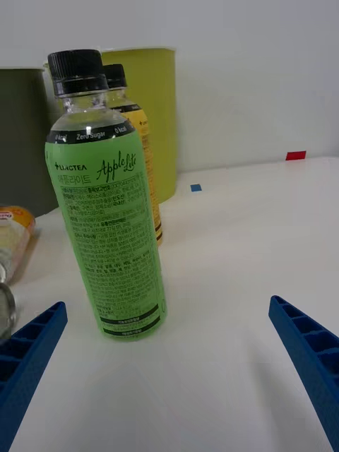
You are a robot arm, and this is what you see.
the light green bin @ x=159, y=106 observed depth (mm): 410
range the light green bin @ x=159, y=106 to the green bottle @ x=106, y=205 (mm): 294
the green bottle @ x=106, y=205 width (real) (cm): 5.9
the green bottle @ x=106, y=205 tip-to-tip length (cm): 19.7
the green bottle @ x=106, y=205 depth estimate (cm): 16.8
